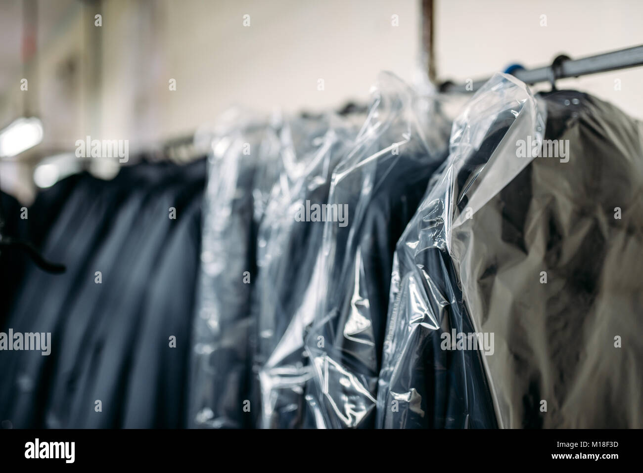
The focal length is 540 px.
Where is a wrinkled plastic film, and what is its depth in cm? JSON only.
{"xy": [436, 272], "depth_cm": 81.4}
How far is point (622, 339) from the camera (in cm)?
87.6
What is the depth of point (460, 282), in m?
0.798
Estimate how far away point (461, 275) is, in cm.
78.3
